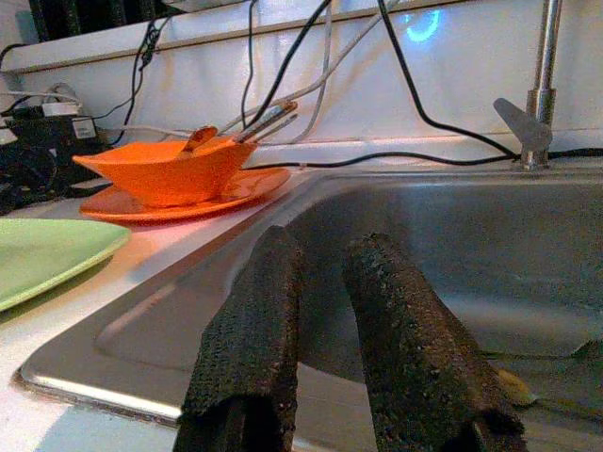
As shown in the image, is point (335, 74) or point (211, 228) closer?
point (211, 228)

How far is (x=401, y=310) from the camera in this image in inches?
2.76

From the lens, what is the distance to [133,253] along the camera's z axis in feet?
0.954

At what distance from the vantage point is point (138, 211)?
38.4 centimetres

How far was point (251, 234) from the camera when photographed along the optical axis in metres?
0.313

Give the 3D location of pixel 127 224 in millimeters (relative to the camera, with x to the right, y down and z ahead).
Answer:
(-169, 3, 364)

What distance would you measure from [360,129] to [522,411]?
0.386 meters

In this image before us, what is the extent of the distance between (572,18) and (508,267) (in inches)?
11.65

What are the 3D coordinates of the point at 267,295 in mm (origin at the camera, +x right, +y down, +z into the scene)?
(-7, 14, 71)

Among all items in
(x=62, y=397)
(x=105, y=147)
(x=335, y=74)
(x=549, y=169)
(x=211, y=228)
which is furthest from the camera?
(x=105, y=147)

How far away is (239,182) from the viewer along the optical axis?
444mm

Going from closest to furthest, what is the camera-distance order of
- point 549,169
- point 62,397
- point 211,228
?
point 62,397 < point 211,228 < point 549,169

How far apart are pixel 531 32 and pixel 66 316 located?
53.7 centimetres

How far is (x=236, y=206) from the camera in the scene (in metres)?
0.398

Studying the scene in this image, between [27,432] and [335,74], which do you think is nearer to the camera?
[27,432]

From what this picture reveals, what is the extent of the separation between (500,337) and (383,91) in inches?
13.42

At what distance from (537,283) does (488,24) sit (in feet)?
1.028

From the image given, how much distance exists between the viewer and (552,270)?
0.426 meters

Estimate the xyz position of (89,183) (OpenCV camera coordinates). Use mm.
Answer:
(-333, -60, 586)

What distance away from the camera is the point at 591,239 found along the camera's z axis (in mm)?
406

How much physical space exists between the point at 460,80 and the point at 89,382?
1.652ft

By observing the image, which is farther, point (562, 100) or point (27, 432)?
point (562, 100)

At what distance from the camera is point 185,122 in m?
0.634
